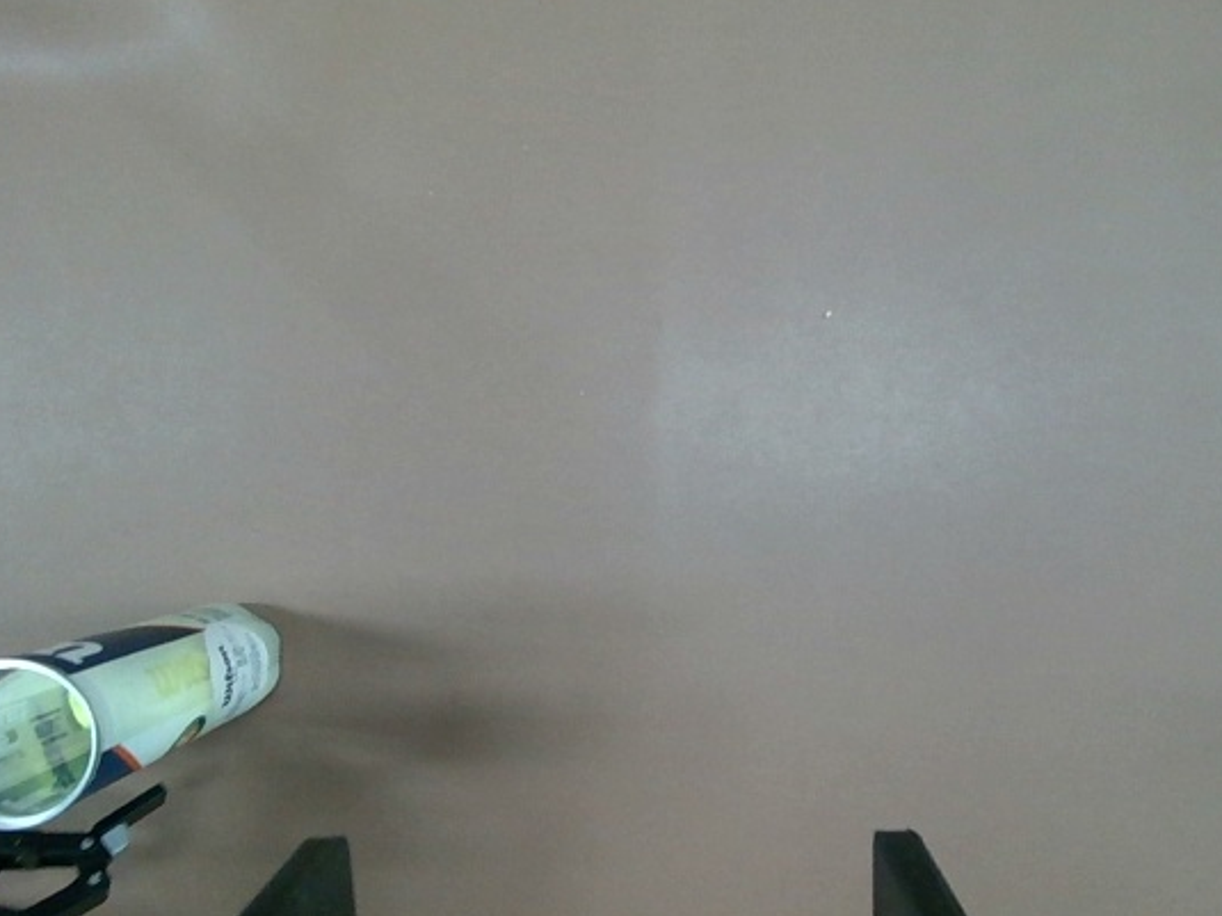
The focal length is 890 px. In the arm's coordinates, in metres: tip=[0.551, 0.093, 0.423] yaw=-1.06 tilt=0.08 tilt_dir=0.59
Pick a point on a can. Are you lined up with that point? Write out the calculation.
Can: at (119, 704)
Where the gripper would land: (654, 596)
Gap right in the image ~ -0.240 m
Gap up in the image ~ -0.026 m
Image right, in the arm's axes = (cos(yaw), sin(yaw)) = (cos(-1.06), sin(-1.06)) = (0.489, -0.872)
Image up, in the arm's axes = (-sin(yaw), cos(yaw)) = (0.872, 0.489)
Move = gap right * image right + gap up * image up = -0.240 * (0.489, -0.872) + (-0.026) * (0.872, 0.489) = (-0.140, 0.197) m
New position = tip + move = (0.551, 0.093) + (-0.140, 0.197) = (0.411, 0.290) m
Distance to move = sqrt((-0.140)**2 + 0.197**2) = 0.242 m
Lined up (within 0.02 m)? 0.242 >= 0.02, so no
